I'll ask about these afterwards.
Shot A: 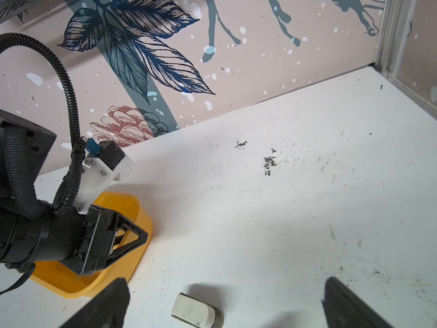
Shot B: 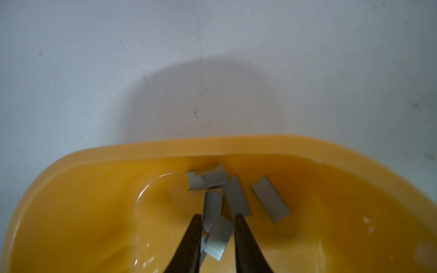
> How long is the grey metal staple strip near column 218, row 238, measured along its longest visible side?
Approximately 2.6 centimeters
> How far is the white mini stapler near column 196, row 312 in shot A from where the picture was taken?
Approximately 23.5 centimeters
